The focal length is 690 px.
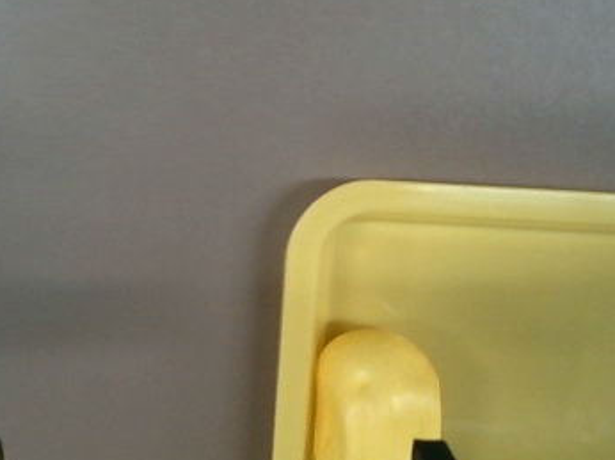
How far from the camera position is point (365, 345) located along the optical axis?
0.317 m

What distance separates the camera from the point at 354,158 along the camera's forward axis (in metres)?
0.326

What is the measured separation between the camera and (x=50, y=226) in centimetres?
32.6

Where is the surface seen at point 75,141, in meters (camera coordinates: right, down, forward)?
(-0.110, -0.042, 0.317)

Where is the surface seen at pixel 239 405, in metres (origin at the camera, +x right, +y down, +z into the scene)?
(-0.035, 0.090, 0.352)

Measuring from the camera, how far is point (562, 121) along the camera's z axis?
32.8 cm

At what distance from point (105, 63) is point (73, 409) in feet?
0.578

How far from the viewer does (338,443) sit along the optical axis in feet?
1.026

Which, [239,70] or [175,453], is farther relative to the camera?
[175,453]

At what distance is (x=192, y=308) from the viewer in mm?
339

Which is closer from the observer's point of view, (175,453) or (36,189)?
(36,189)

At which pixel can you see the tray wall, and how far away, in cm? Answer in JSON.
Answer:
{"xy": [299, 379], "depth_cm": 32.9}

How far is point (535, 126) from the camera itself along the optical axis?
328 millimetres

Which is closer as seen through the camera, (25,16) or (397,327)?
(25,16)

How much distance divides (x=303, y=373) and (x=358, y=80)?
0.458ft

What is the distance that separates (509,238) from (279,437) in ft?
0.481

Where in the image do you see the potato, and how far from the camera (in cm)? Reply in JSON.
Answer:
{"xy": [375, 420], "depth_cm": 30.6}

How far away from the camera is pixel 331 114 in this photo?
1.054ft

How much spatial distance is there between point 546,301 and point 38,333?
0.831 feet
